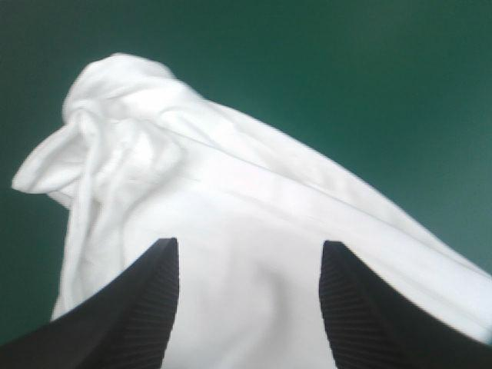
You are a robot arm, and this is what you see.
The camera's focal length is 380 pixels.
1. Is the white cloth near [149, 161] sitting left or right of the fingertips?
left
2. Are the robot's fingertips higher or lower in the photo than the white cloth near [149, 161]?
lower
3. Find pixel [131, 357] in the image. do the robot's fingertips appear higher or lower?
higher
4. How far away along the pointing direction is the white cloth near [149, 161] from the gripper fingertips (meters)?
0.143
